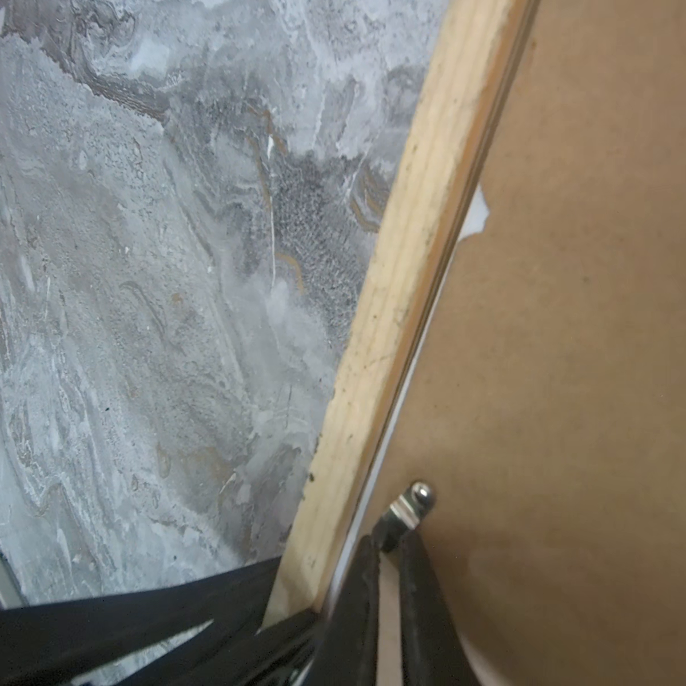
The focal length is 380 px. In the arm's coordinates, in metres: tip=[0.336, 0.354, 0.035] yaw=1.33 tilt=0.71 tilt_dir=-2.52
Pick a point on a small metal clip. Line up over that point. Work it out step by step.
Small metal clip: pixel (409, 506)
Where the gripper would land: (398, 543)
Gap right in the image ≈ 0.001 m
Gap up in the image ≈ 0.008 m
Image right, in the arm's axes = (cos(yaw), sin(yaw)) = (cos(1.33), sin(1.33)) = (0.238, 0.971)
Image up, in the arm's axes = (-sin(yaw), cos(yaw)) = (-0.971, 0.238)
Move = gap right × image right + gap up × image up = 0.001 × (0.238, 0.971) + 0.008 × (-0.971, 0.238) = (-0.008, 0.003) m
New position = tip + move = (0.336, 0.354) + (-0.008, 0.003) = (0.328, 0.357) m
Distance to move = √((-0.008)² + 0.003²) = 0.009 m
Already lined up (within 0.02 m)? 0.009 < 0.02, so yes
